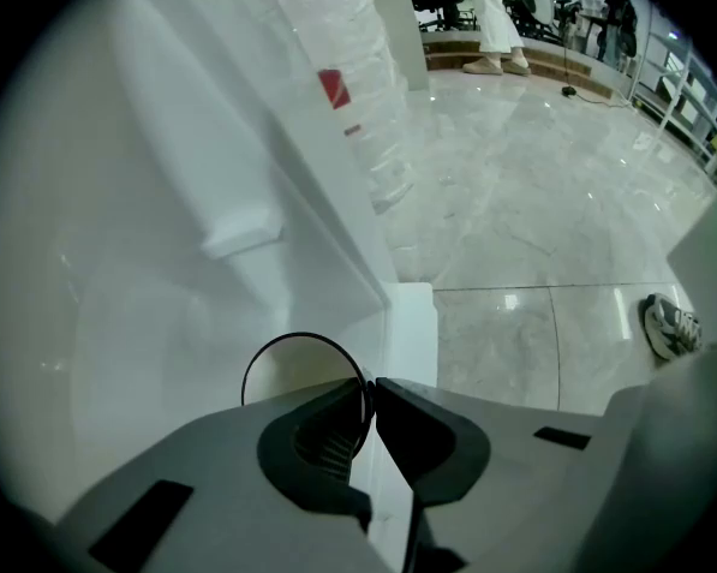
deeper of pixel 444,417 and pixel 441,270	Pixel 441,270.
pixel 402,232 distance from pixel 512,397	30.5 cm.
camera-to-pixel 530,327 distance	18.7 cm.
